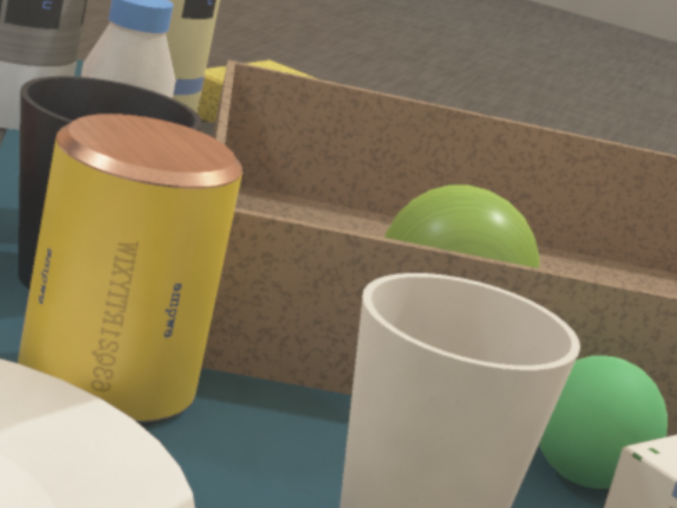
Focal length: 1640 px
* **farther from camera (pixel x=67, y=201 vs pixel x=631, y=124):** pixel x=631, y=124
* **farther from camera (pixel x=405, y=224 vs the cup near x=443, y=424):** pixel x=405, y=224
* **farther from camera (pixel x=477, y=424 vs pixel x=329, y=306):** pixel x=329, y=306
* **the can near x=129, y=261 to the cup near x=443, y=424 straight line:** 148 millimeters
